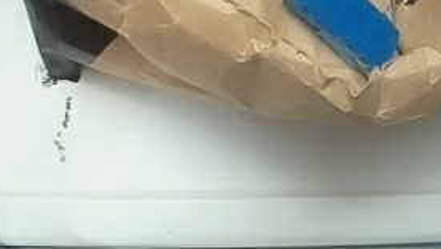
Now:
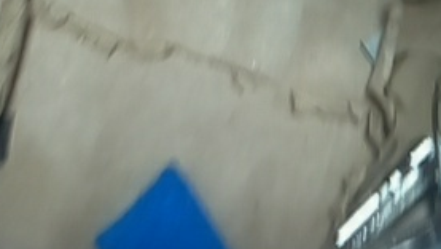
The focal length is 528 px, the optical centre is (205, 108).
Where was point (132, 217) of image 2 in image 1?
out of view
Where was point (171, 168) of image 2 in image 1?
out of view
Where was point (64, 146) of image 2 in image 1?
out of view
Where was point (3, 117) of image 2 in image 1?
out of view
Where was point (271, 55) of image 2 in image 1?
out of view
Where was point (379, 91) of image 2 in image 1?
out of view
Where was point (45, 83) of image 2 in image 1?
out of view
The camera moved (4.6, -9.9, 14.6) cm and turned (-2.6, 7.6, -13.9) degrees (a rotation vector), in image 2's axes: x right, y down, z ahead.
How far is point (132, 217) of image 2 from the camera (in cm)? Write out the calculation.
Match in image 1: out of view, so can't triangulate
Depth by eye ~ 12.9 cm
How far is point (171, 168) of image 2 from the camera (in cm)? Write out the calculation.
Match in image 1: out of view, so can't triangulate
Depth by eye ~ 13.1 cm
